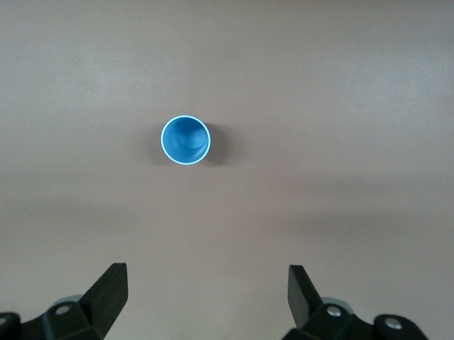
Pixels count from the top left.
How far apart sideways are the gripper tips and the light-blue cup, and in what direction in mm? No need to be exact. left 68mm
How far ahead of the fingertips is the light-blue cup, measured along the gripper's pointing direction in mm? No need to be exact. 375mm
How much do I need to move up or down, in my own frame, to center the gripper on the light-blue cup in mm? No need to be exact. up 84mm
